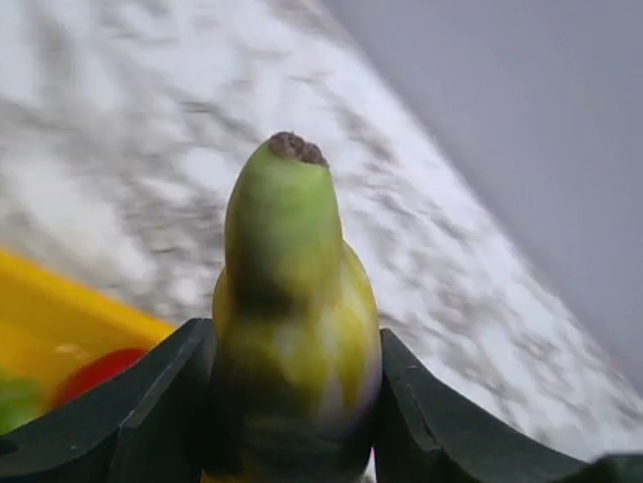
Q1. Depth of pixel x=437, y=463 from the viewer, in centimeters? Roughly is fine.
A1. Approximately 7 cm.

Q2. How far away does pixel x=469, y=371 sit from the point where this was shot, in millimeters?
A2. Approximately 638 mm.

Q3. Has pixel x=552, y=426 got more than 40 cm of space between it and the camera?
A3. Yes.

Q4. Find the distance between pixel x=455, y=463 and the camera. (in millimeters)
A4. Approximately 67 mm.

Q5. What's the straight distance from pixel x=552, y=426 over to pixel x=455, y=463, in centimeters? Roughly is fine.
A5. Approximately 74 cm.

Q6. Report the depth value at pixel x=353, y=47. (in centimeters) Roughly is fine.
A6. Approximately 65 cm.

